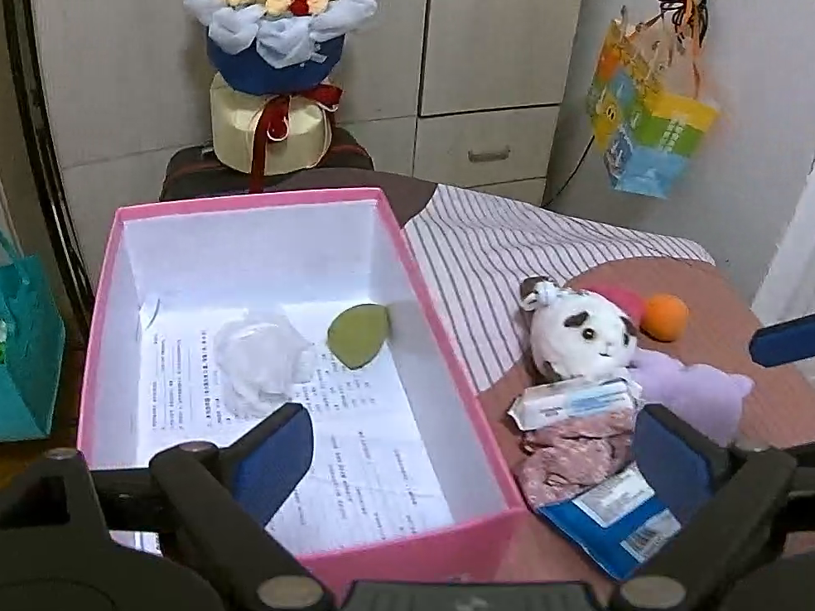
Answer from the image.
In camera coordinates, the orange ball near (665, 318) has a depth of 51.4 centimeters.
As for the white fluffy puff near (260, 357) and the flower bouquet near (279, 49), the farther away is the flower bouquet.
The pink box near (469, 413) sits 31.6 centimeters from the camera.
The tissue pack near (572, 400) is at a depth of 40.1 centimeters.
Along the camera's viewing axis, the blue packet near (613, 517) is 35.6 centimeters out.
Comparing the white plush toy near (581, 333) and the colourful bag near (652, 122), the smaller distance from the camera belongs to the white plush toy.
